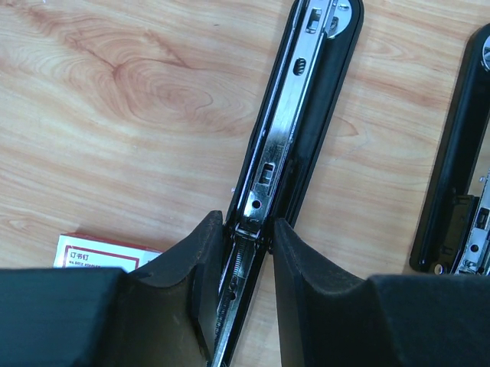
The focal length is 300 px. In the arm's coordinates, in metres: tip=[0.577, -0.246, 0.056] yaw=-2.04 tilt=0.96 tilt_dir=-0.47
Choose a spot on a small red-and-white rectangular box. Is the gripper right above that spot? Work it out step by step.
Small red-and-white rectangular box: at (79, 250)
Spot straight below the gripper: (248, 223)
Gap right in the image ≈ -0.094 m
Gap up in the image ≈ -0.018 m
Image right, in the arm's axes = (cos(yaw), sin(yaw)) = (cos(-2.04), sin(-2.04)) = (-0.452, -0.892)
Image up, in the arm's axes = (-sin(yaw), cos(yaw)) = (0.892, -0.452)
Move = gap right × image right + gap up × image up = -0.094 × (-0.452, -0.892) + (-0.018) × (0.892, -0.452) = (0.026, 0.092) m
Goal = tip + move = (0.577, -0.246) + (0.026, 0.092) = (0.603, -0.154) m
Distance to move = √(0.026² + 0.092²) = 0.096 m
Lined up (within 0.02 m)? 0.096 ≥ 0.02, so no
